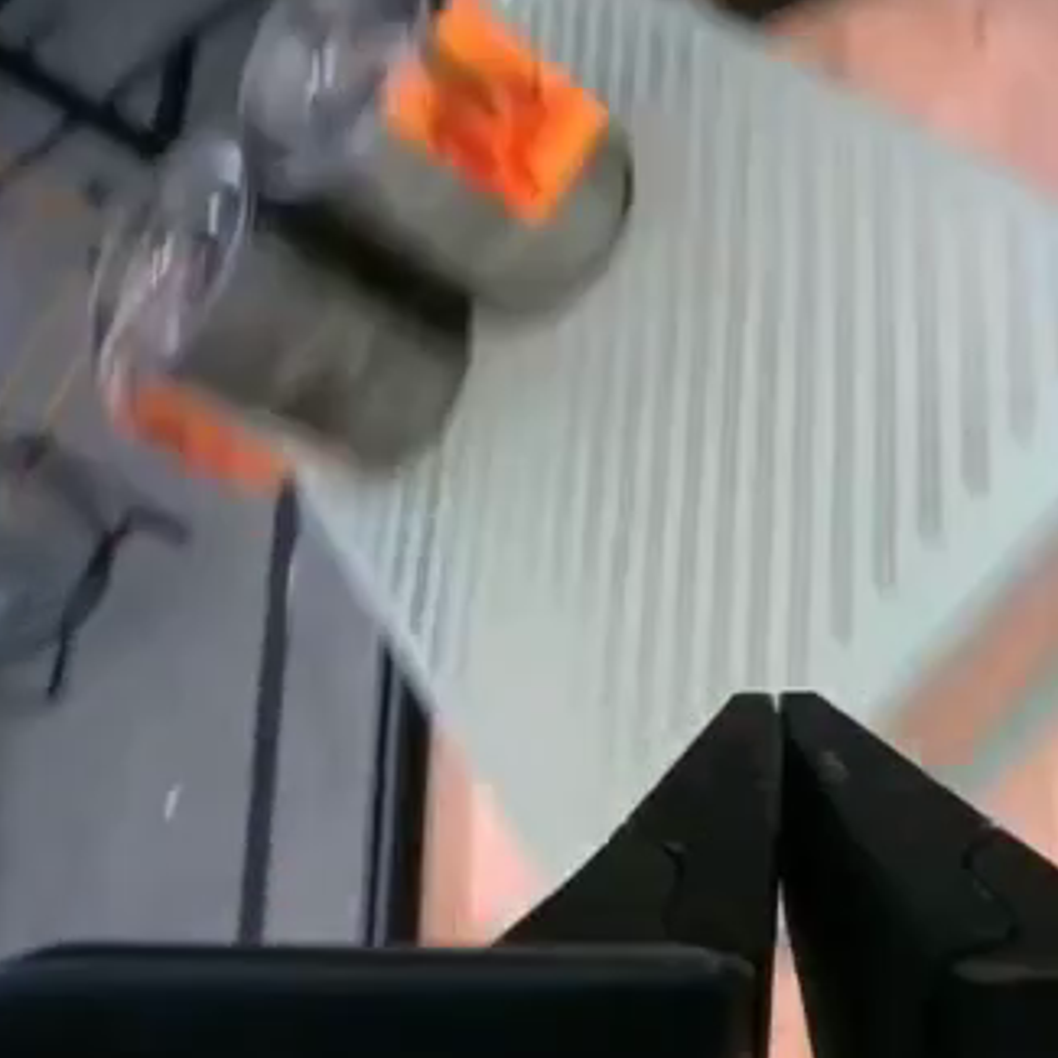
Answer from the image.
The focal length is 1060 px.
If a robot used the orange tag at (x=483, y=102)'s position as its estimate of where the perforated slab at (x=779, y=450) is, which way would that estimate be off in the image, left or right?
left
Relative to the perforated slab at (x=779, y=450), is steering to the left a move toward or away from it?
away from
